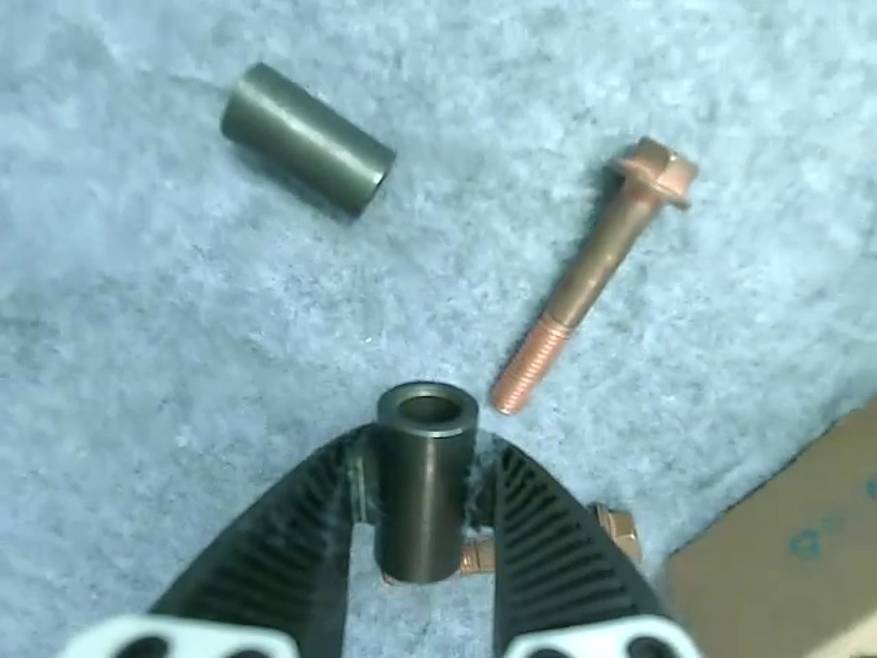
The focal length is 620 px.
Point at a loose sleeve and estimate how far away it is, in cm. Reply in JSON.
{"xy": [309, 141], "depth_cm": 13.1}
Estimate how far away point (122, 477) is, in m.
0.180
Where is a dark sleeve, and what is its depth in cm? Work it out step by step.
Location: (426, 483)
Edges: (411, 583), (429, 382)
Span in the image = sqrt((429 - 411)^2 + (583 - 382)^2) = 202 px
Actual span ≈ 3.8 cm
Distance from the camera = focal length * actual span / span in the image = 620 * 3.8 / 202 = 11.7 cm
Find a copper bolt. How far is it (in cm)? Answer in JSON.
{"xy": [592, 272], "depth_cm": 14.6}
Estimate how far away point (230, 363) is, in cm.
16.7
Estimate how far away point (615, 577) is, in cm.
8.6
